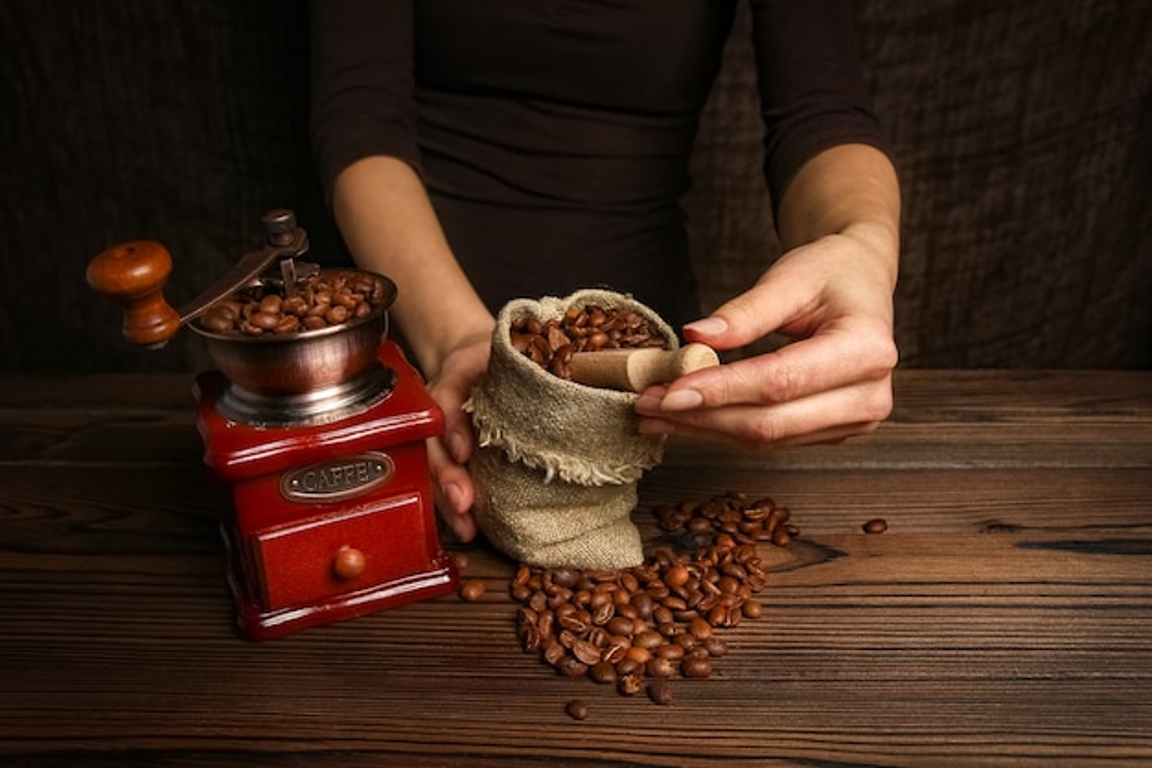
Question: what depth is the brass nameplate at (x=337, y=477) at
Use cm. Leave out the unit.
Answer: 73.7

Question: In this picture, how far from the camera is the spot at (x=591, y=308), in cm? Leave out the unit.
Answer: 79.2

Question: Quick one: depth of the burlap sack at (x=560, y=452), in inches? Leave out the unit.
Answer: 29.4

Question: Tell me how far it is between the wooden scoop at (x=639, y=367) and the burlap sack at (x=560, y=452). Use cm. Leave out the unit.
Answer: 5.8

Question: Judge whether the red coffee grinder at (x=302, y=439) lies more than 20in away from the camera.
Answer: Yes

